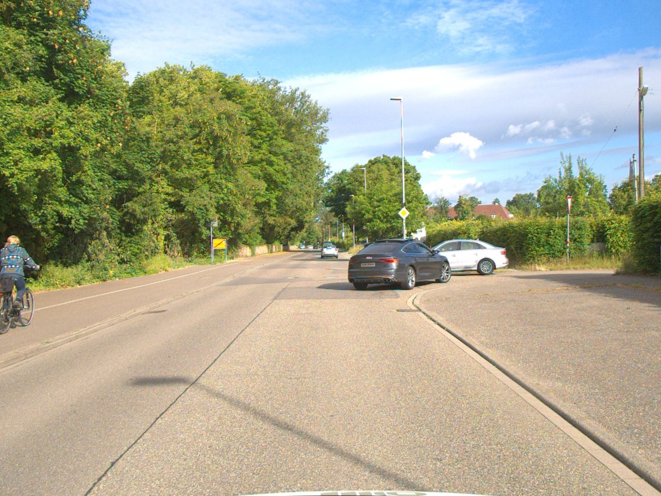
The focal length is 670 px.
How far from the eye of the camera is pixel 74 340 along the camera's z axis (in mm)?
11998

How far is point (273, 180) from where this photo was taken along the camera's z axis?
227 feet

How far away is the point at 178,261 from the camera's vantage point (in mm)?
43803

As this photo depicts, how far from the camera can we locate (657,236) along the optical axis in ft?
59.3

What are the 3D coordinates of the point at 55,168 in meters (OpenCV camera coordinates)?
(-7.86, -2.17, 19.15)

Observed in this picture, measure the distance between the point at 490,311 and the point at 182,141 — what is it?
134ft

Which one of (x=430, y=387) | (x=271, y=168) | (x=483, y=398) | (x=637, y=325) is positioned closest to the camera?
(x=483, y=398)

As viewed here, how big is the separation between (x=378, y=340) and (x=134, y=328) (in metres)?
5.61

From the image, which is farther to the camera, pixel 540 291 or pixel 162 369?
pixel 540 291

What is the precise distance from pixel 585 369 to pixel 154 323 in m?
9.24

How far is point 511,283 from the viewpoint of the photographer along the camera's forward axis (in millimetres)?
18903

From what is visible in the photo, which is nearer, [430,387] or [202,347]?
[430,387]

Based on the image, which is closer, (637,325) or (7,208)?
(637,325)

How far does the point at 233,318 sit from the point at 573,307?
6.85 metres

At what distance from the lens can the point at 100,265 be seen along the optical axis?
91.9 ft

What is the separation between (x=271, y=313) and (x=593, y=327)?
6.60m

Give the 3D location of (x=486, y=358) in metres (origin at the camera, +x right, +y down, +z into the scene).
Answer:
(2.04, 1.38, 8.71)

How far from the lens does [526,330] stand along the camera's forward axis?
10760 mm

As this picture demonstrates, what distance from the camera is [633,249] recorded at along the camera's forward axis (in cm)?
1953

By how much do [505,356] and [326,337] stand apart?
3.15 metres

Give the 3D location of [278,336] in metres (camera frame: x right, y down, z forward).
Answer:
(-0.84, 1.37, 10.82)

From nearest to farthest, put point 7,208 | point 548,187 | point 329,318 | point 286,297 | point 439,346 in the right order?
1. point 439,346
2. point 329,318
3. point 286,297
4. point 7,208
5. point 548,187

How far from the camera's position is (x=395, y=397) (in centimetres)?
660
